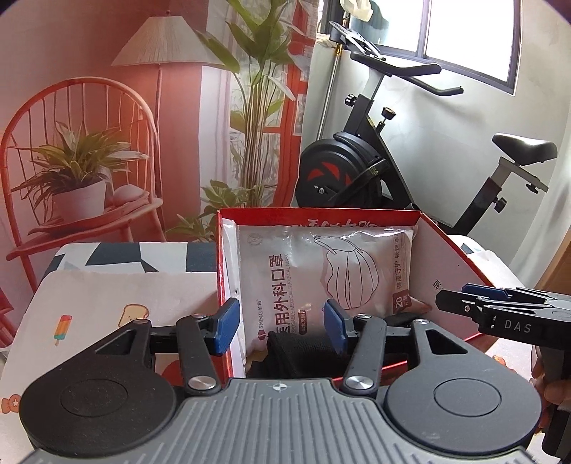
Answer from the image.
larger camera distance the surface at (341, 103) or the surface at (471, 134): the surface at (341, 103)
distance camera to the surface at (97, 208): 49 cm
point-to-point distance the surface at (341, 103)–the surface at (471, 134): 61 cm
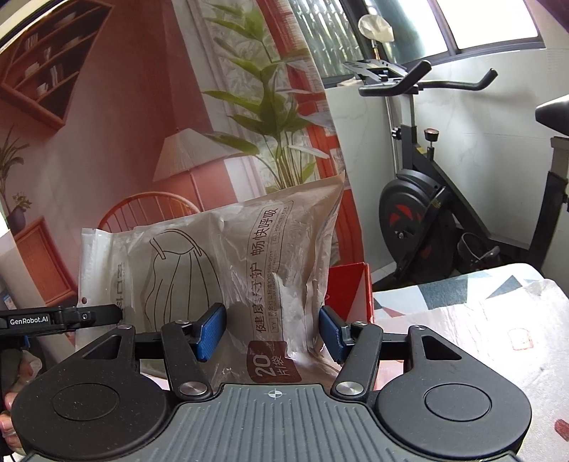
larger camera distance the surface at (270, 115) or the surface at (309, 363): the surface at (270, 115)
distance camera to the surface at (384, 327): 40 cm
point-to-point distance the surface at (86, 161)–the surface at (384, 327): 93 cm
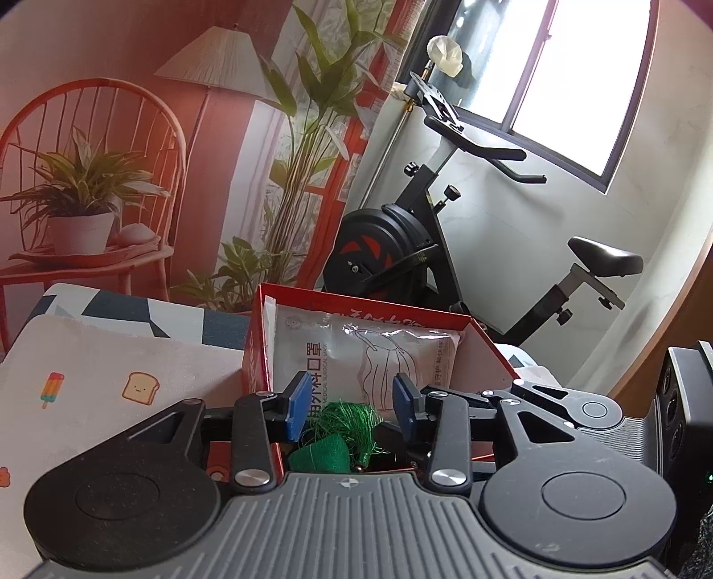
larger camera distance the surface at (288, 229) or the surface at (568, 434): the surface at (288, 229)
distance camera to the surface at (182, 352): 36 cm
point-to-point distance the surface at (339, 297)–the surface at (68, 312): 36 cm
